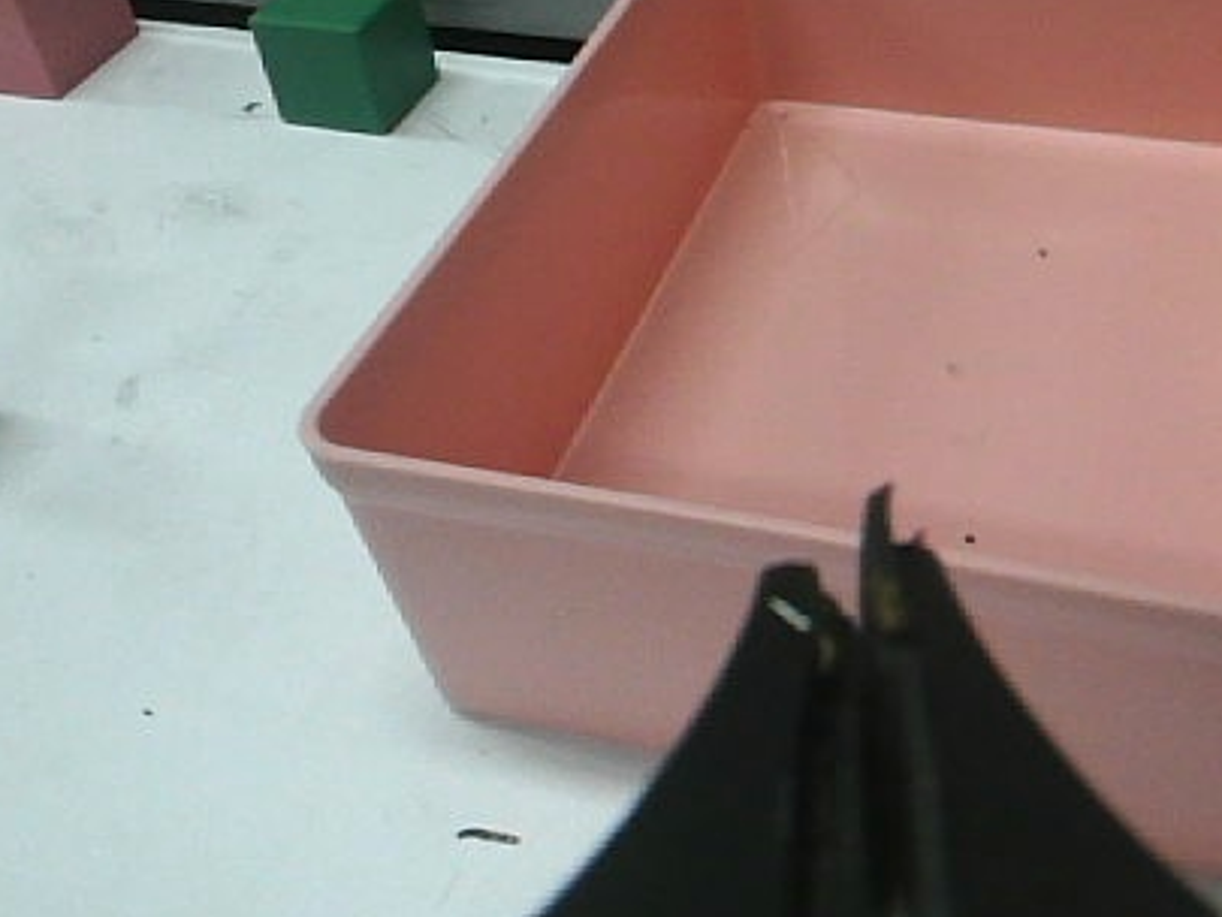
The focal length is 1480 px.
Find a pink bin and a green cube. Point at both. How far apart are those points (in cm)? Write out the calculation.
Pink bin: at (973, 194), depth: about 55.9 cm
Green cube: at (342, 37), depth: about 58.3 cm
Offset across the image: about 25.2 cm
Depth offset = 58.3 - 55.9 = 2.4 cm
Total distance = sqrt(offset across the image^2 + depth offset^2) = sqrt(25.2^2 + 2.4^2) = 25.3 cm
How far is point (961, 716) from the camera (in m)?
0.088
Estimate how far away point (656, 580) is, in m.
0.322
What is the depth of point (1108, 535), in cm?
42.6
